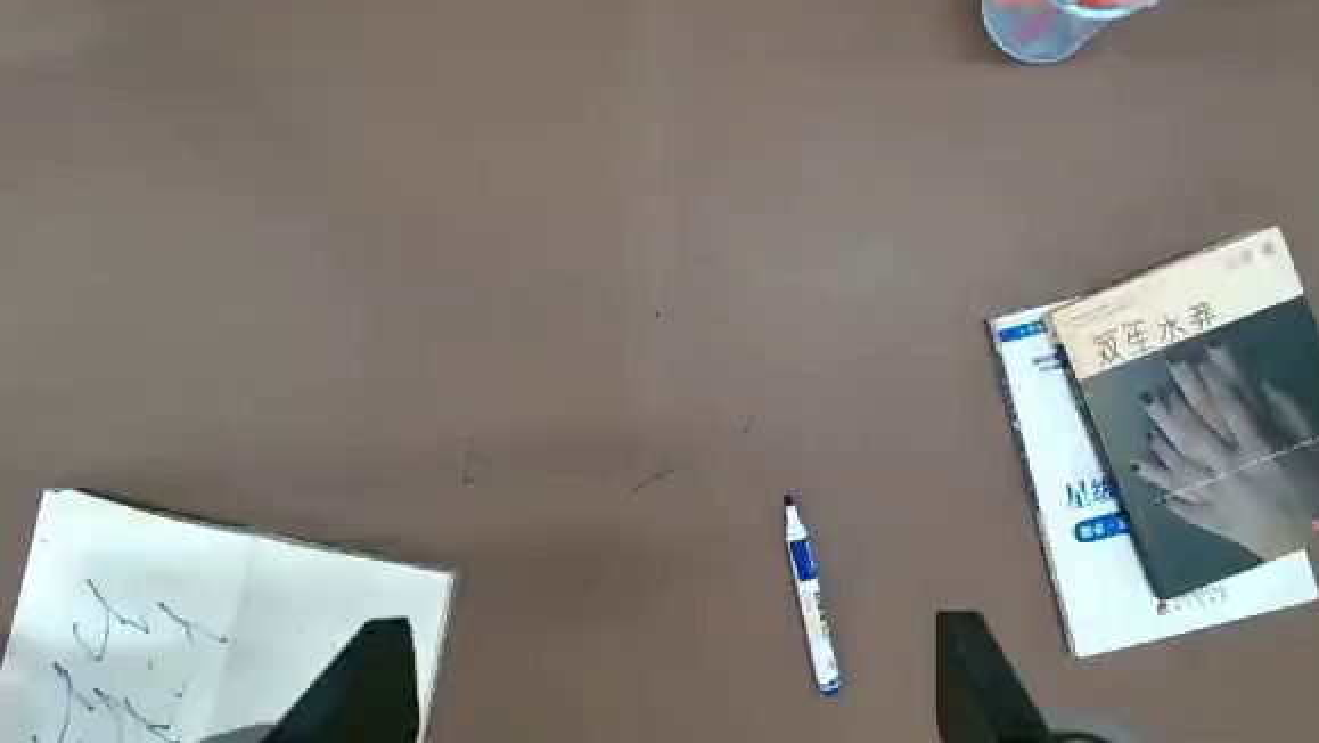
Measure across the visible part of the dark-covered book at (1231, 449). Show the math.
Actual size ≈ 20.7 cm
Edges: (1161, 268), (1273, 557)
Size in pixels = √((1273 − 1161)² + (557 − 268)²) = 310 px
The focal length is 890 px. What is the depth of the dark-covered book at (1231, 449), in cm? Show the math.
Distance = focal length × actual size ÷ size in pixels = 890 × 20.7 ÷ 310 = 59.4 cm
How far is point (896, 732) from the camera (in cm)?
60.3
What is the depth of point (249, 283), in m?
0.616
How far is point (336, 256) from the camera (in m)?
0.618
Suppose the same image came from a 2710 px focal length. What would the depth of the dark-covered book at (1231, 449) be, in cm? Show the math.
Distance = focal length × actual size ÷ size in pixels = 2710 × 20.7 ÷ 310 = 181.0 cm
